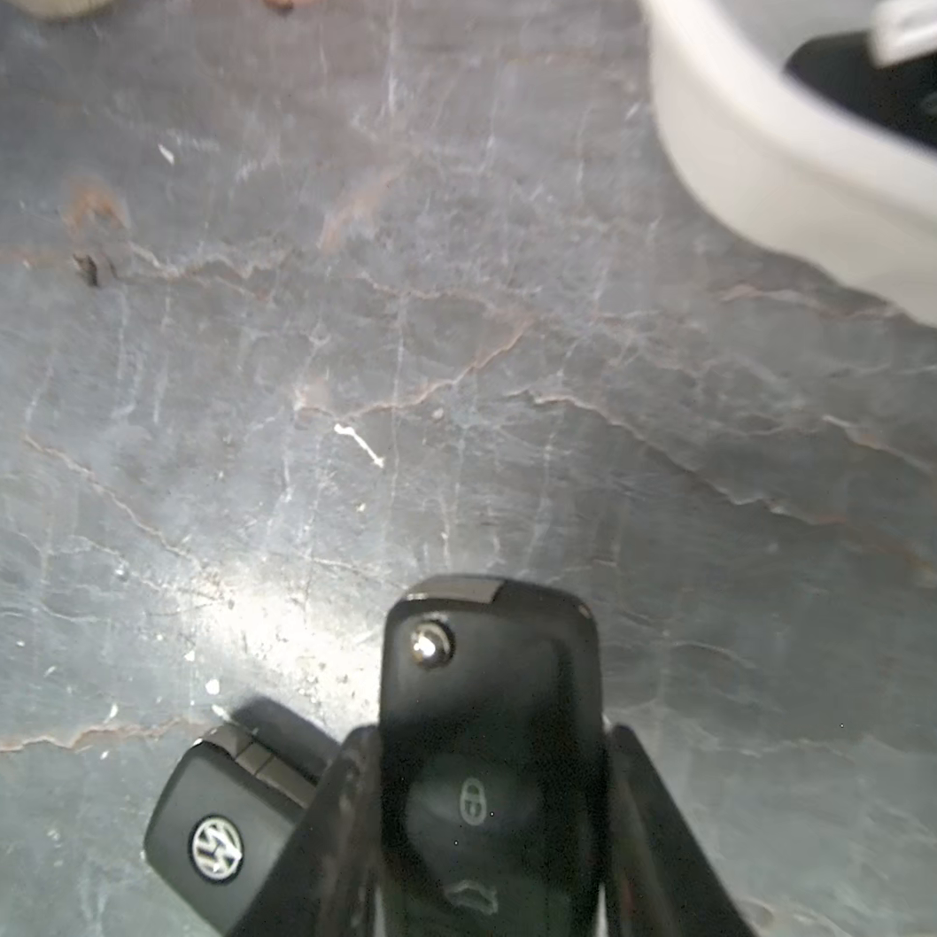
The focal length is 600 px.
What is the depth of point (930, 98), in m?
0.112
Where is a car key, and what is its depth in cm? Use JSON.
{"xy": [492, 654], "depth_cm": 8.5}
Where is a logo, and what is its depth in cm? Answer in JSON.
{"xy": [215, 846], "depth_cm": 13.3}
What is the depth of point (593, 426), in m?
0.139
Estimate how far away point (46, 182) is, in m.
0.167
